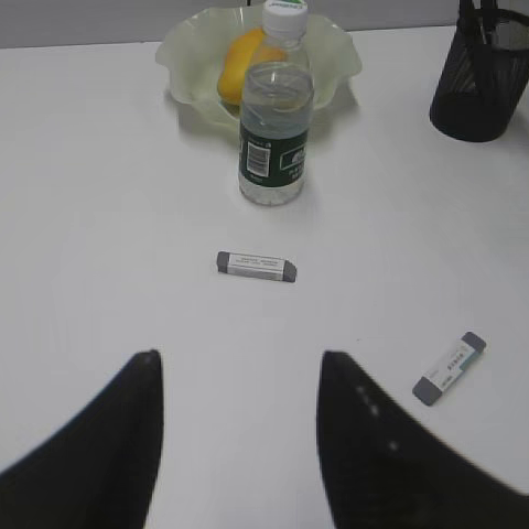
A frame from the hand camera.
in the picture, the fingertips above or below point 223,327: below
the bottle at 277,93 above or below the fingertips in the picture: above
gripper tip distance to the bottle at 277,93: 32.9cm
